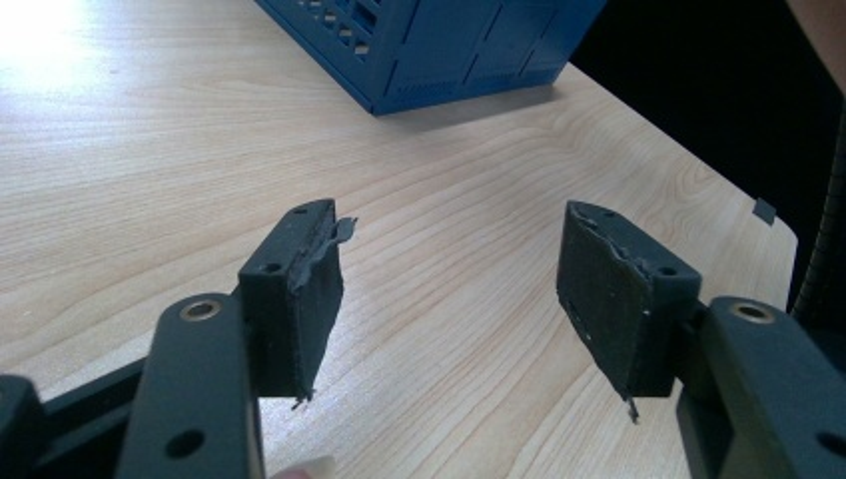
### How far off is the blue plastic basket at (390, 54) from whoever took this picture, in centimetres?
25.6 centimetres

